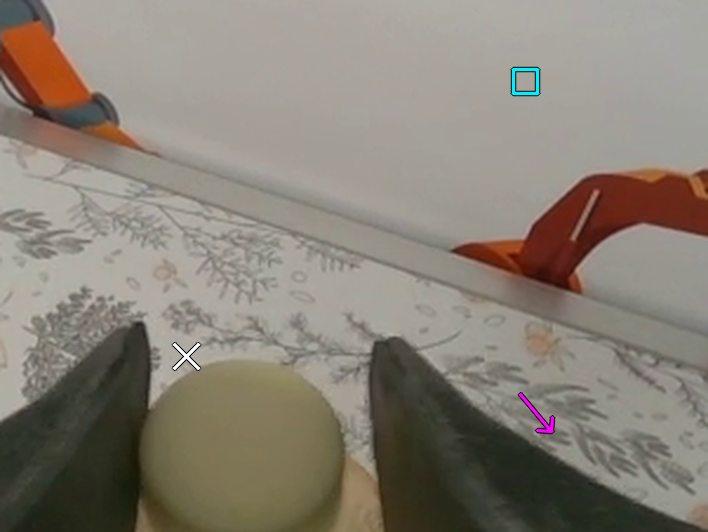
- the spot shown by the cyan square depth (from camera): 40.0 cm
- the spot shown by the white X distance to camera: 39.2 cm
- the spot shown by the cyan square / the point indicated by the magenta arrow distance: 14.8 cm
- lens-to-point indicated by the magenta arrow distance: 39.3 cm
